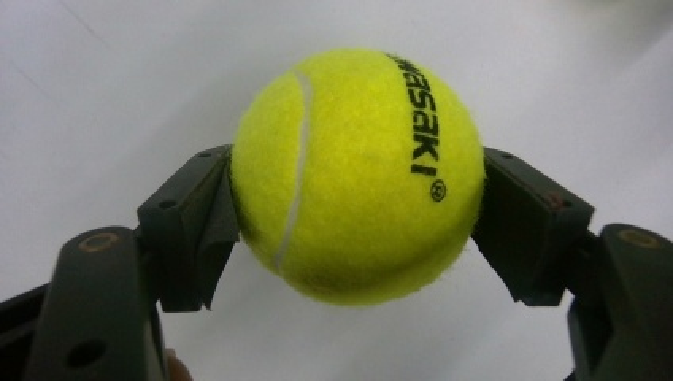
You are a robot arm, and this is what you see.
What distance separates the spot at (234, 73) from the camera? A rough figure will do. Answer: 6 in
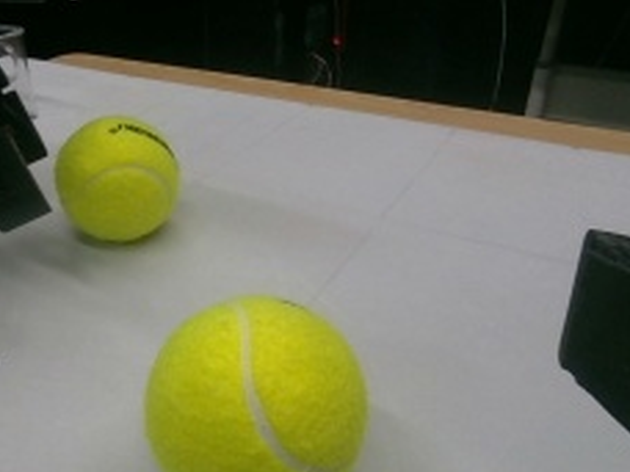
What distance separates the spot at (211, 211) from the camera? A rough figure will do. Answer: 14 in
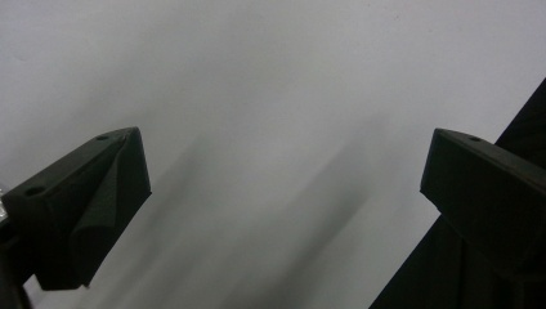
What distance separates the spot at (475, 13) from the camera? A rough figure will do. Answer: 5 in
